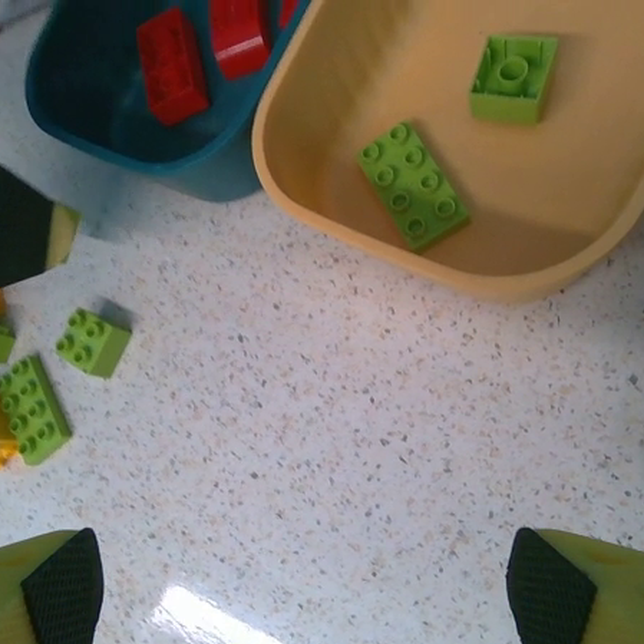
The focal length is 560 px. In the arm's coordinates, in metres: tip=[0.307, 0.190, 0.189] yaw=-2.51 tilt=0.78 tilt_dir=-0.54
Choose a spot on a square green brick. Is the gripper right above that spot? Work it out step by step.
Square green brick: pixel (509, 92)
Going straight down, the gripper lands at: (445, 513)
Offset right in the picture ≈ 0.047 m
Offset up in the picture ≈ 0.188 m
Picture right, in the arm's axes = (cos(yaw), sin(yaw)) = (cos(-2.51), sin(-2.51)) = (-0.807, -0.590)
Picture up, in the arm's axes = (-sin(yaw), cos(yaw)) = (0.590, -0.807)
Move = offset right × picture right + offset up × picture up = 0.047 × (-0.807, -0.590) + 0.188 × (0.590, -0.807) = (0.073, -0.179) m
Target = tip + move = (0.307, 0.190) + (0.073, -0.179) = (0.380, 0.011) m
Length of the move = √(0.073² + (-0.179)²) = 0.193 m
Lined up (within 0.02 m)? 0.193 ≥ 0.02, so no
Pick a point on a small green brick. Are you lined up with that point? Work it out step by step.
Small green brick: pixel (426, 208)
Going straight down, the gripper lands at: (445, 513)
Offset right in the picture ≈ 0.004 m
Offset up in the picture ≈ 0.142 m
Picture right, in the arm's axes = (cos(yaw), sin(yaw)) = (cos(-2.51), sin(-2.51)) = (-0.807, -0.590)
Picture up, in the arm's axes = (-sin(yaw), cos(yaw)) = (0.590, -0.807)
Move = offset right × picture right + offset up × picture up = 0.004 × (-0.807, -0.590) + 0.142 × (0.590, -0.807) = (0.081, -0.117) m
Target = tip + move = (0.307, 0.190) + (0.081, -0.117) = (0.388, 0.073) m
Length of the move = √(0.081² + (-0.117)²) = 0.142 m
Lined up (within 0.02 m)? 0.142 ≥ 0.02, so no
